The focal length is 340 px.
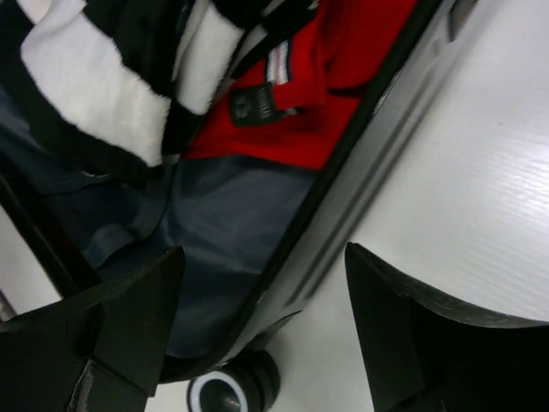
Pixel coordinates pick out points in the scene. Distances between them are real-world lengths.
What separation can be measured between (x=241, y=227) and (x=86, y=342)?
0.639 feet

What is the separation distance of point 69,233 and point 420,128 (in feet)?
0.885

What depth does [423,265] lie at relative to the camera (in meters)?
0.217

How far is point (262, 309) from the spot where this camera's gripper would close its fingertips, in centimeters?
2.7

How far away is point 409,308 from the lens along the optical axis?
8.0cm

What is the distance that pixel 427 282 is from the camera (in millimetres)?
215

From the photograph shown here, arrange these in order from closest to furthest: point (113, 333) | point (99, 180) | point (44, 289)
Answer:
point (113, 333), point (99, 180), point (44, 289)

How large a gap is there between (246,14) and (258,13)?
0.47 inches

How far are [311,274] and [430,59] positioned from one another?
0.131 meters

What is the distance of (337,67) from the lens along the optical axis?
0.192 m

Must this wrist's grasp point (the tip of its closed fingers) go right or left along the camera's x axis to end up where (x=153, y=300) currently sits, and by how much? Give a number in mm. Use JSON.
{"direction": "left", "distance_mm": 36}

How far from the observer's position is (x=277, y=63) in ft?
0.545

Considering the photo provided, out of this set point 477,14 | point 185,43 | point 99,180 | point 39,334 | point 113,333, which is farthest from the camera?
point 99,180

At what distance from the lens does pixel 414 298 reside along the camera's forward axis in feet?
0.282

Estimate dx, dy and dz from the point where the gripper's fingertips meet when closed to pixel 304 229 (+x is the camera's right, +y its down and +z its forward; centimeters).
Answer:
(1.7, -1.0, -0.8)

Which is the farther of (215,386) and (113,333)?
(215,386)

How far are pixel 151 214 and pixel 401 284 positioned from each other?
10.18 inches

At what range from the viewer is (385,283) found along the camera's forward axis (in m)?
0.097

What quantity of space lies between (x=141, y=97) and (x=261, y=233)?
5.06 inches

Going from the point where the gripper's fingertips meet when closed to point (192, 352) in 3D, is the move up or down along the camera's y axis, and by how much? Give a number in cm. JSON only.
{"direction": "down", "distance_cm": 6.2}

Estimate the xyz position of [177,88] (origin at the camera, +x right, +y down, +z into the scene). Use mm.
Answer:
(-51, -62, 174)

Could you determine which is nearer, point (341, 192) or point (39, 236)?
point (341, 192)

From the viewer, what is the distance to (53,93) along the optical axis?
0.202 metres

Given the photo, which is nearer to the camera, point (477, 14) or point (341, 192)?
point (341, 192)

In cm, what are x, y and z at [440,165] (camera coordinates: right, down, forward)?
(10.7, -2.8, 21.8)

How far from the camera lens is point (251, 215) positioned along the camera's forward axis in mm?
265

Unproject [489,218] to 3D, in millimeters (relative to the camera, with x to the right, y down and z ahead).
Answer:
(128, 6, 201)
